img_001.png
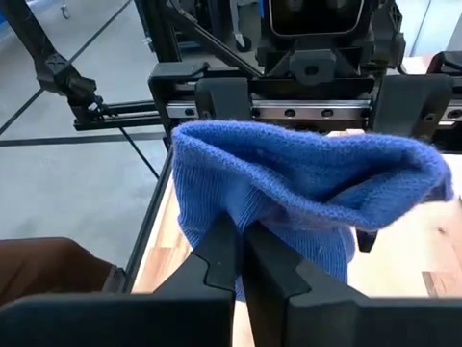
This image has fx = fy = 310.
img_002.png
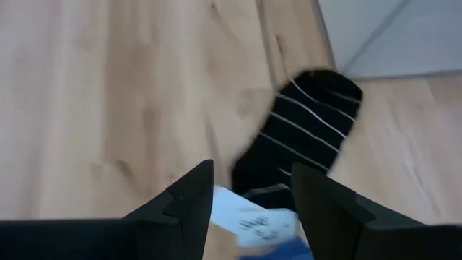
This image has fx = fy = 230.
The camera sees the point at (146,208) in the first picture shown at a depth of 5.0 feet.
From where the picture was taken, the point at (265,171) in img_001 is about 0.3 feet away.
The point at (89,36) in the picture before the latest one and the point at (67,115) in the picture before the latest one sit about 5.0 feet from each other.
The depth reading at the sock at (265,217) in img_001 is 0.3 feet.
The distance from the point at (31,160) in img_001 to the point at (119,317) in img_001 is 7.7 feet.
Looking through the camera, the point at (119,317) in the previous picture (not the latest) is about 0.1 feet away.
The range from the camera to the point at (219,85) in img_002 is 0.8 feet.
